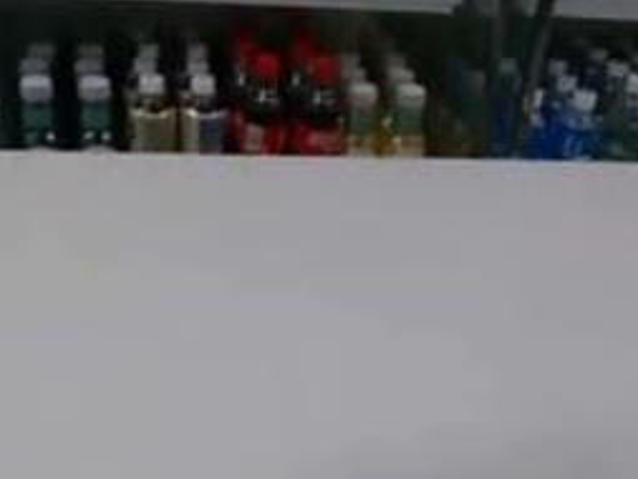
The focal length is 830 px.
Which one is more distant from the lens: the spot at (319, 94) or the spot at (104, 281)?
the spot at (319, 94)
Estimate the camera's range to the spot at (634, 210). [mm]
around 416 mm
Is it the case that the spot at (263, 122) lies farther from the camera than the spot at (54, 316)?
yes
